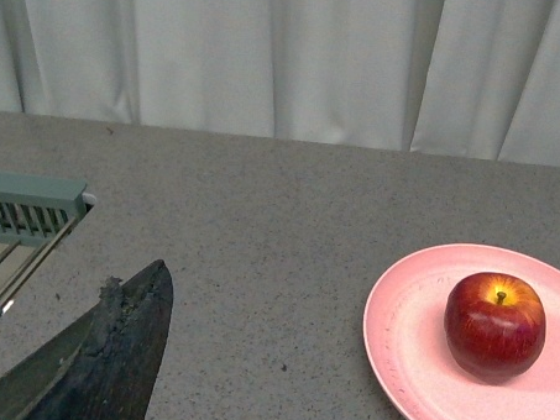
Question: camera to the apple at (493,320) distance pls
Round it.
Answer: 37 centimeters

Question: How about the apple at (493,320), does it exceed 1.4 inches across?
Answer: yes

